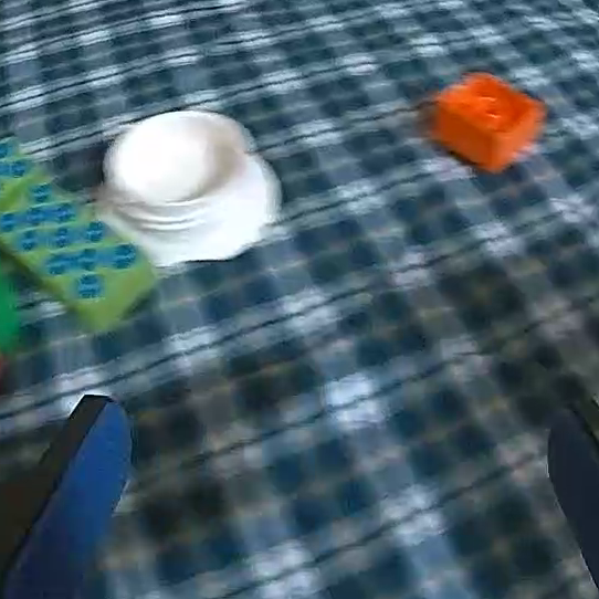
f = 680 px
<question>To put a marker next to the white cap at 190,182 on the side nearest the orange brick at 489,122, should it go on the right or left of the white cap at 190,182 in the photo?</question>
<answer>right</answer>
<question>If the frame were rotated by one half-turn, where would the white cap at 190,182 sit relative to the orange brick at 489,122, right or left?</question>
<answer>right</answer>
